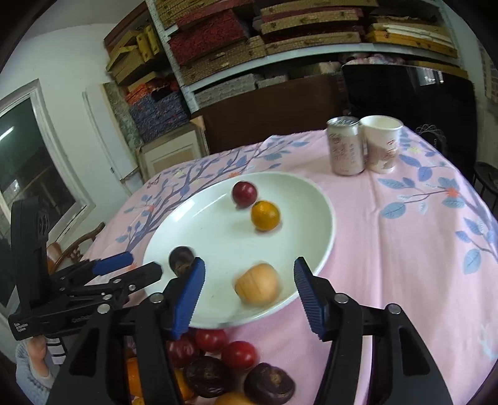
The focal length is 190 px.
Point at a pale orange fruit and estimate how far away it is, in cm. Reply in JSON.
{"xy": [257, 285], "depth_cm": 15.4}
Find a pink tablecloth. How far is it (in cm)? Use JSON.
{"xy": [404, 264], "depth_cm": 14.2}
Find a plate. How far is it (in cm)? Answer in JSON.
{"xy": [317, 218], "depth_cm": 21.6}
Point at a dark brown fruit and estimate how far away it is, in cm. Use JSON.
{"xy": [182, 258], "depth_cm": 20.7}
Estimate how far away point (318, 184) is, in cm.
30.3
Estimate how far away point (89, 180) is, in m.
0.978
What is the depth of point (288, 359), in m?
0.125
